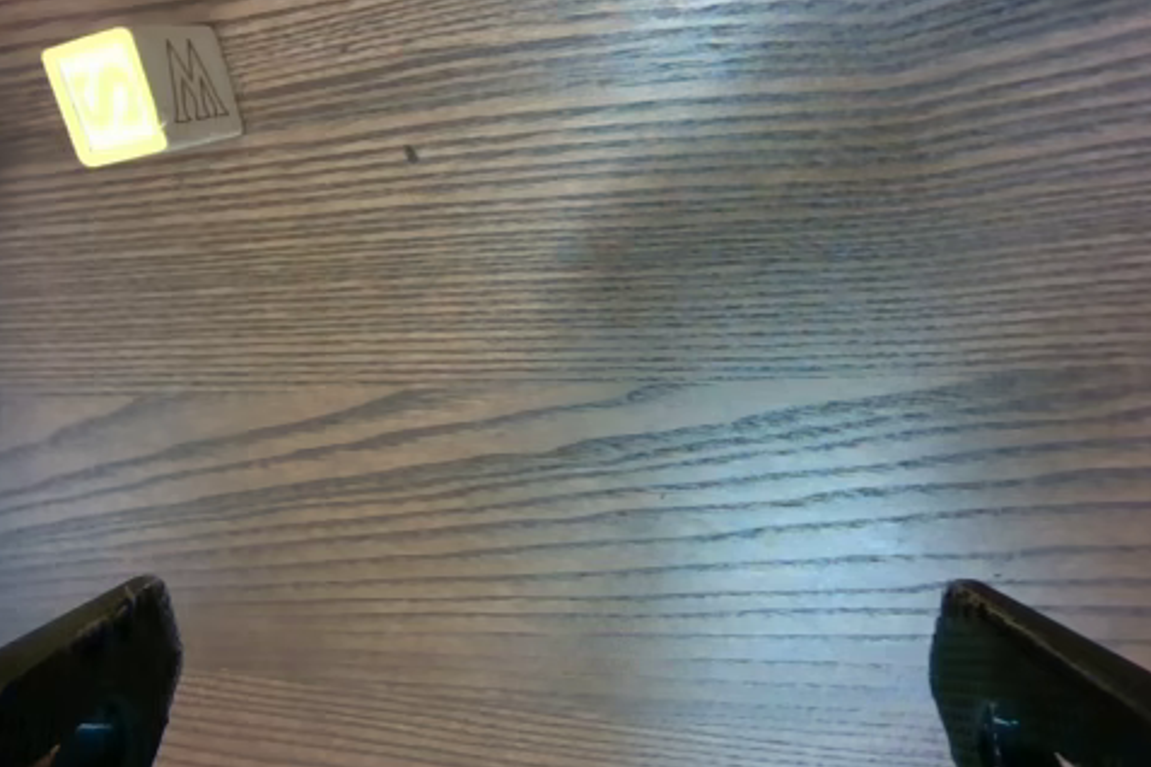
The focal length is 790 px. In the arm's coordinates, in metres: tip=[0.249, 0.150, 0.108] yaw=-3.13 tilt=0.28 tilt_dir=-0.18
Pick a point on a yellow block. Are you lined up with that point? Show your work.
Yellow block: at (112, 97)
Spot straight below the gripper: (678, 308)
Offset right in the picture ≈ -0.138 m
Offset up in the picture ≈ 0.052 m
Picture right, in the arm's axes = (cos(yaw), sin(yaw)) = (cos(-3.13), sin(-3.13)) = (-1.000, -0.012)
Picture up, in the arm's axes = (-sin(yaw), cos(yaw)) = (0.012, -1.000)
Move = offset right × picture right + offset up × picture up = -0.138 × (-1.000, -0.012) + 0.052 × (0.012, -1.000) = (0.139, -0.050) m
Goal = tip + move = (0.249, 0.150) + (0.139, -0.050) = (0.388, 0.100) m
Distance to move = √(0.139² + (-0.050)²) = 0.148 m
Lined up (within 0.02 m)? 0.148 ≥ 0.02, so no
